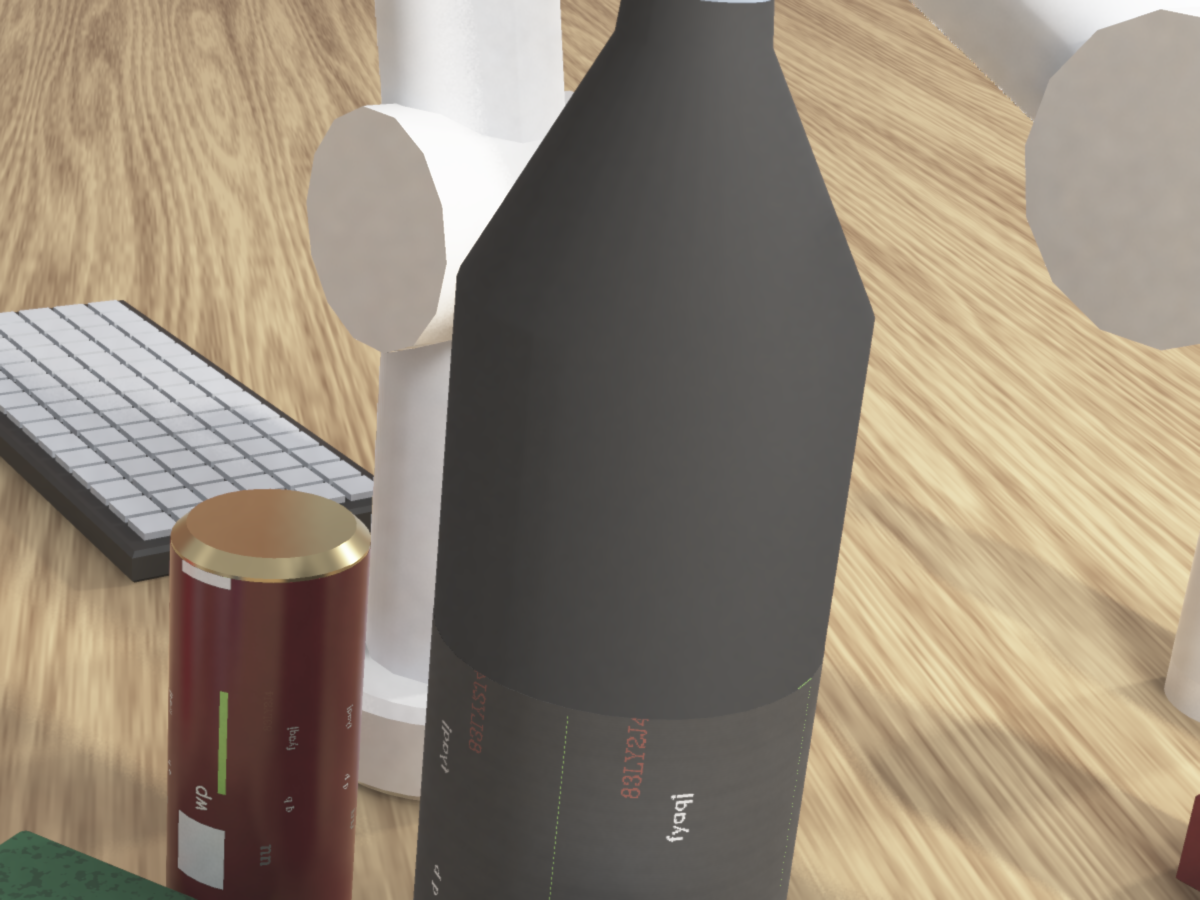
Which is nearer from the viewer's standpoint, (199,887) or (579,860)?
(579,860)

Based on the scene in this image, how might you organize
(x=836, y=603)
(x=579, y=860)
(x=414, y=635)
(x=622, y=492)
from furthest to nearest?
(x=836, y=603)
(x=414, y=635)
(x=579, y=860)
(x=622, y=492)

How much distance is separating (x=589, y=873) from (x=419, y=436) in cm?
23.5

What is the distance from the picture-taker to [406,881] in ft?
1.957

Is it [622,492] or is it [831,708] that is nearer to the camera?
[622,492]

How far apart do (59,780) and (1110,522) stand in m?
0.519

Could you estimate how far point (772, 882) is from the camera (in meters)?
0.429

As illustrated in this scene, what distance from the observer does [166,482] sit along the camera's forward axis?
0.821 metres

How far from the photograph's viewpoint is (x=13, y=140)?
1.412m

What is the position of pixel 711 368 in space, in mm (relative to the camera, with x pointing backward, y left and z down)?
(-364, -21, -15)

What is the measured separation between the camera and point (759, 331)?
0.367m

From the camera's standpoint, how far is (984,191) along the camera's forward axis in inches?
61.17

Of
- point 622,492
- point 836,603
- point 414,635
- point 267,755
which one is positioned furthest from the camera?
point 836,603

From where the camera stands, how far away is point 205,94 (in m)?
1.619

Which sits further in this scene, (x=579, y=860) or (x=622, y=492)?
(x=579, y=860)

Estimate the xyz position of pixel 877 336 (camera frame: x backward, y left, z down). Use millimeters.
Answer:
(-1164, -168, -69)

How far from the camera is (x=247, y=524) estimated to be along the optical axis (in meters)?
0.511

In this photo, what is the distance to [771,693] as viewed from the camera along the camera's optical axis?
15.81 inches

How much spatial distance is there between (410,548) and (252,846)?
13.5cm

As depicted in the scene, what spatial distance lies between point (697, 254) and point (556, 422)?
4.2 centimetres

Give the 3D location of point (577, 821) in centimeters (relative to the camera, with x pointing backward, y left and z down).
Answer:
(-40.1, 0.5, 7.8)

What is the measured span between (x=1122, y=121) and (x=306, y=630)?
23.8cm

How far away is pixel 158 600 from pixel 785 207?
449mm
